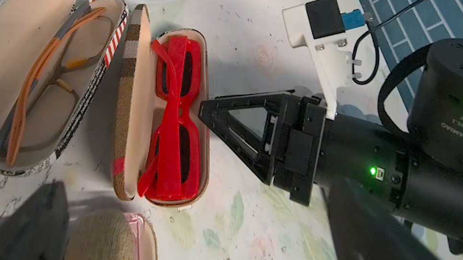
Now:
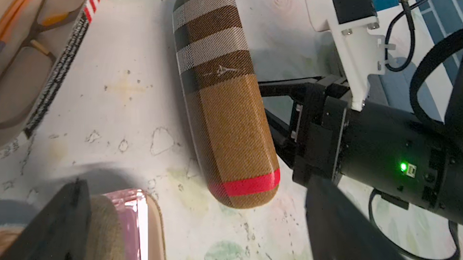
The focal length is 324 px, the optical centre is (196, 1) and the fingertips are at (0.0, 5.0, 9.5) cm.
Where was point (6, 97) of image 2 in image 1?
[35, 125]
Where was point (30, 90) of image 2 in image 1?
[56, 120]
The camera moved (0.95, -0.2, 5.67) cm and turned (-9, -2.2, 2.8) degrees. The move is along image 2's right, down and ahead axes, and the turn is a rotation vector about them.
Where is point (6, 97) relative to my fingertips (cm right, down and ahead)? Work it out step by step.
Match in image 1: (35, 125)
Lens distortion: small
With the camera's turn undone = (35, 125) rotated by (9, 2.2, -2.8) degrees = (62, 75)
Disparity in x = 62 - 6 = 56 px
Pixels from centre = 62 - 196 = -134 px
Depth = (focal length · move right - pixels from centre · move ahead) / disparity = (324 · 0.95 - (-134) · 5.67) / 56 = (307.8 - (-759.78)) / 56 = 1067.58 / 56 = 19.1 cm
Right of the camera ≈ -11.2 cm
Down from the camera ≈ 5.2 cm
Offset = (right, down, depth) - fingertips = (-11.2, 5.2, 19.1) - (0.0, 5.0, 9.5) = (-11.2, 0.2, 9.6) cm
Between the fingers? no
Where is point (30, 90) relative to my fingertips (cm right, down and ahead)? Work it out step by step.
Match in image 1: (56, 120)
Lens distortion: small
With the camera's turn undone = (56, 120) rotated by (9, 2.2, -2.8) degrees = (81, 70)
Disparity in x = 81 - 30 = 51 px
Pixels from centre = 81 - 196 = -115 px
Depth = (focal length · move right - pixels from centre · move ahead) / disparity = (324 · 0.95 - (-115) · 5.67) / 51 = (307.8 - (-652.05)) / 51 = 959.85 / 51 = 18.8 cm
Right of the camera ≈ -9.6 cm
Down from the camera ≈ 4.8 cm
Offset = (right, down, depth) - fingertips = (-9.6, 4.8, 18.8) - (0.0, 5.0, 9.5) = (-9.6, -0.2, 9.3) cm
Between the fingers? no
